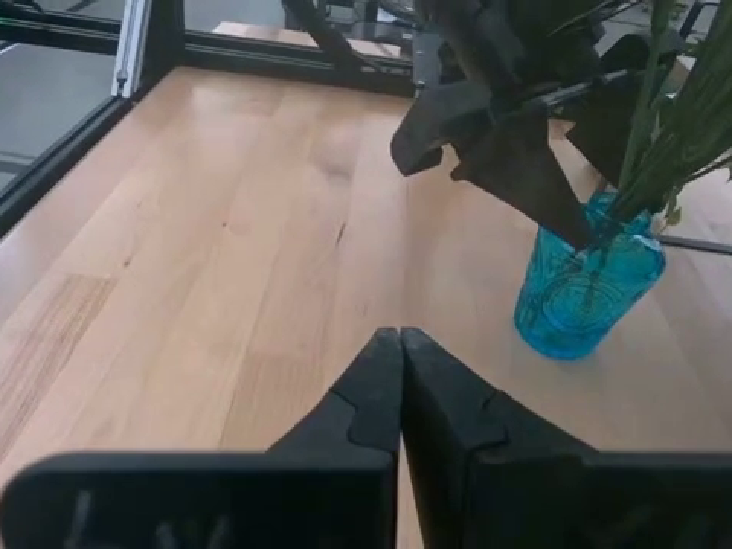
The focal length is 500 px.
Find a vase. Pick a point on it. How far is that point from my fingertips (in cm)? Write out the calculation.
Where the fingertips would meet: pixel (402, 355), depth ≈ 10.9 cm
Vase: pixel (586, 282), depth ≈ 27.9 cm
Ahead = object depth - fingertip depth = 27.9 - 10.9 = 17.0 cm
Right of the fingertips ≈ 12.0 cm
Down from the fingertips ≈ -1.2 cm
Total distance = √(ahead² + right² + down²) = √(17.0² + 12.0² + (-1.2)²) = 20.8 cm
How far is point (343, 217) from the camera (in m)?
0.393
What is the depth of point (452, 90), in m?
0.235
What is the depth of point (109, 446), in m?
0.234
